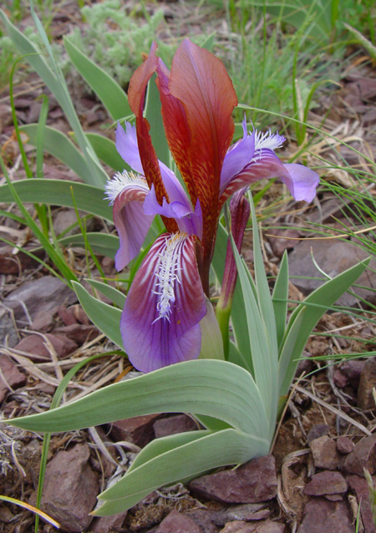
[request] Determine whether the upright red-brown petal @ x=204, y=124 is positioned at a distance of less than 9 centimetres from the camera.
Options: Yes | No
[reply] No
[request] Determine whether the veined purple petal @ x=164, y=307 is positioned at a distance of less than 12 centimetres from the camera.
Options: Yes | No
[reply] No
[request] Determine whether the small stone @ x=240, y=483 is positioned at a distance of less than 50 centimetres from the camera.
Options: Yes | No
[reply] Yes
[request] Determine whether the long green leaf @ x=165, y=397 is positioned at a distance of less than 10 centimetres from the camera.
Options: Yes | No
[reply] No
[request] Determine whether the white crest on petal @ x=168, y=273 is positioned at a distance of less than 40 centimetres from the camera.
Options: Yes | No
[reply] Yes
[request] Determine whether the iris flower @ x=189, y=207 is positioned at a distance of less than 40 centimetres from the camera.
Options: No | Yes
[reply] Yes
